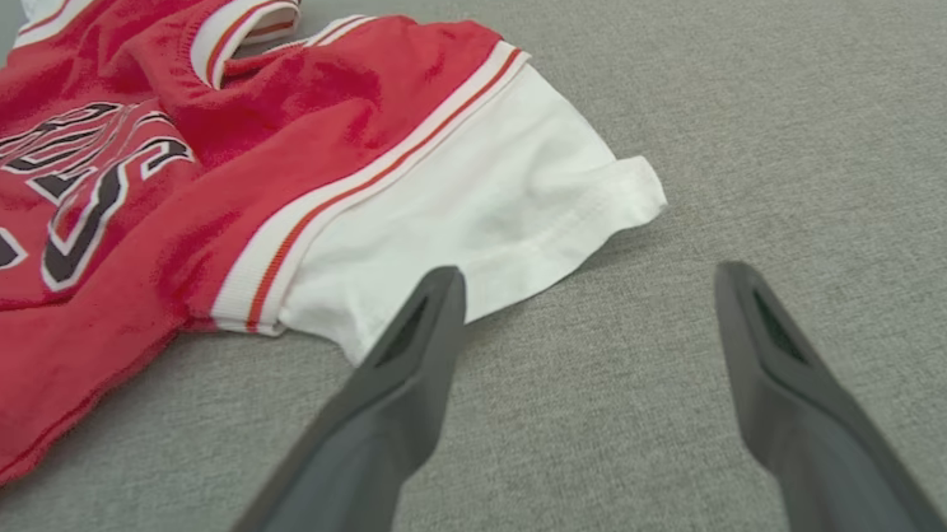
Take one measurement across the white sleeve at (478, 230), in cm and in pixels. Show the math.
True size ≈ 11.2 cm
Edge pixels: (338, 343), (598, 135)
Size in the image = √((598 − 338)² + (343 − 135)²) = 333 px
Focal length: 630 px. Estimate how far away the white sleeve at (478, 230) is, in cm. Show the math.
Distance = focal length × true size ÷ size in the image = 630 × 11.2 ÷ 333 = 21.2 cm
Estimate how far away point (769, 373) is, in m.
0.082
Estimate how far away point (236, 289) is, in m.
0.188
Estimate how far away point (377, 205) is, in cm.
20.9
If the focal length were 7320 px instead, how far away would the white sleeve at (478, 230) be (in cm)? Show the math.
Distance = focal length × true size ÷ size in the image = 7320 × 11.2 ÷ 333 = 246.2 cm
